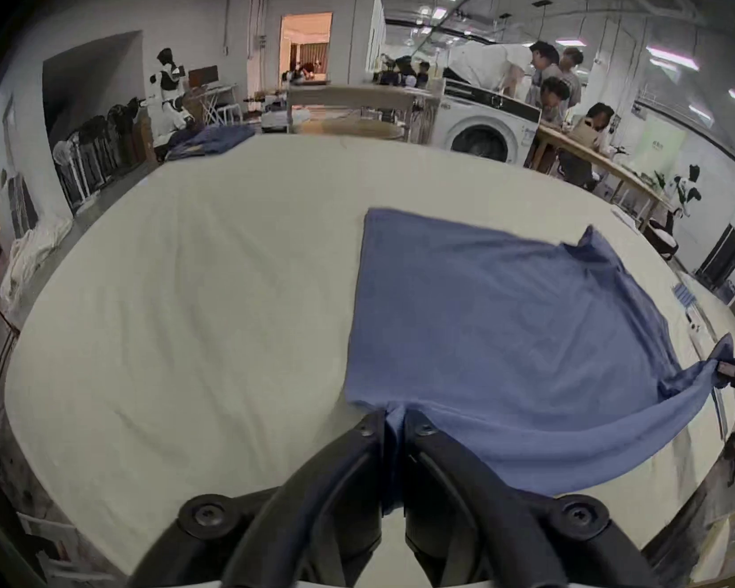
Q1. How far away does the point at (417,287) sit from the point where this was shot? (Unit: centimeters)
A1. It's 31.0 centimeters away.

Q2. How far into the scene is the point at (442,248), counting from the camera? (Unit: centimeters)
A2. The camera is 36.3 centimeters from the point at (442,248).

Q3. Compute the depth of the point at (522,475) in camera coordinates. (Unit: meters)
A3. Close to 0.147 meters.

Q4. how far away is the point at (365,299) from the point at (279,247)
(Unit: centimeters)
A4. Just about 15.1 centimeters.

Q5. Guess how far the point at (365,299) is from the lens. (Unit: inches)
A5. That's 11.5 inches.

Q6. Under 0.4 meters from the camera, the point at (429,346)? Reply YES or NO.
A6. YES

